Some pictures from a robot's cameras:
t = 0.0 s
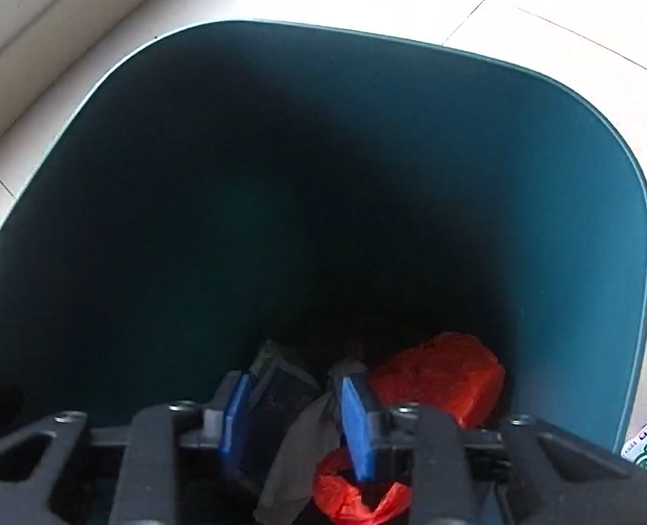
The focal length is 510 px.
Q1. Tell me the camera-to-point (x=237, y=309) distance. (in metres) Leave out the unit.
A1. 0.357

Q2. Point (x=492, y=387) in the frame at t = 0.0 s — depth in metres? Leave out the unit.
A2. 0.301

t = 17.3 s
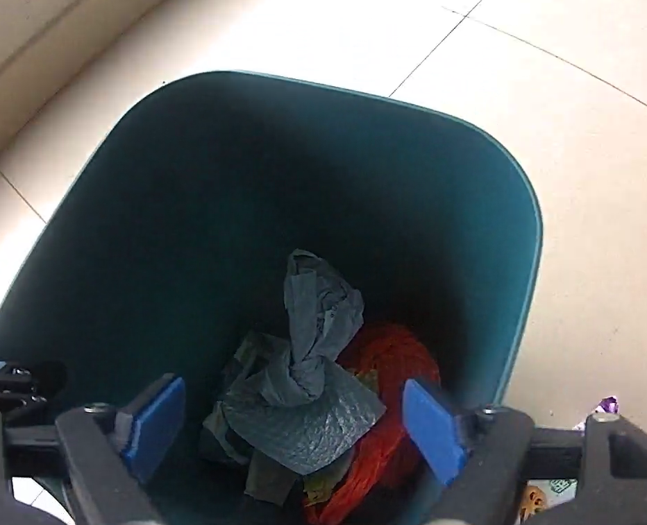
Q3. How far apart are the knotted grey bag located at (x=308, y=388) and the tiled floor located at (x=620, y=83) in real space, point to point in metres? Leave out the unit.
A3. 0.553

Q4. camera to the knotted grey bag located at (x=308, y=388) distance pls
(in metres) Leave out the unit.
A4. 0.371

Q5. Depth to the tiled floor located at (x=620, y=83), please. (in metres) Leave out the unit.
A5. 0.570

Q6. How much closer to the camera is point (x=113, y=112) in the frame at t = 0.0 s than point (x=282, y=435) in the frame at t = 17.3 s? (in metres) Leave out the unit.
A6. 0.158

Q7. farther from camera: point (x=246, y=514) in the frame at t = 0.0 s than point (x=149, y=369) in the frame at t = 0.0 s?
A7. yes

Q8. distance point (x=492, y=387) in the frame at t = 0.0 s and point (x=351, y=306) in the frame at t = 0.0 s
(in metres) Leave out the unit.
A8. 0.137

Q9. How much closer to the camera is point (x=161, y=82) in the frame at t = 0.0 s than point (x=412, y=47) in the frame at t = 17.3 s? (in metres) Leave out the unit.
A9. 0.414

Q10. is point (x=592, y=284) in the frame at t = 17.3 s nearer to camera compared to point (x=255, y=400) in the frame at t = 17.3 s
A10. no

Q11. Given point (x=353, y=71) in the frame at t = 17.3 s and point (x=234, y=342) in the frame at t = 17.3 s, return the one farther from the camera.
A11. point (x=353, y=71) in the frame at t = 17.3 s

